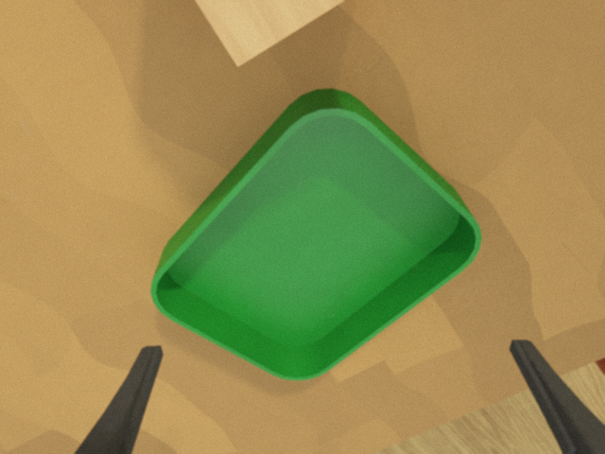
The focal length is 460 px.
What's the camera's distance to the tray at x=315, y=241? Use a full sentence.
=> The tray at x=315, y=241 lies at roughly 254 millimeters from the camera.
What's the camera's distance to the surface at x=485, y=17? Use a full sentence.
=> The surface at x=485, y=17 lies at roughly 196 millimeters from the camera.
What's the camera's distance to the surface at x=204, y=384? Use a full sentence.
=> The surface at x=204, y=384 lies at roughly 321 millimeters from the camera.
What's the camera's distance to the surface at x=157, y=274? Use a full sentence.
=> The surface at x=157, y=274 lies at roughly 231 millimeters from the camera.
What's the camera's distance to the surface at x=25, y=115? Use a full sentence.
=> The surface at x=25, y=115 lies at roughly 212 millimeters from the camera.
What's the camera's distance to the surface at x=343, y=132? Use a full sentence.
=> The surface at x=343, y=132 lies at roughly 219 millimeters from the camera.
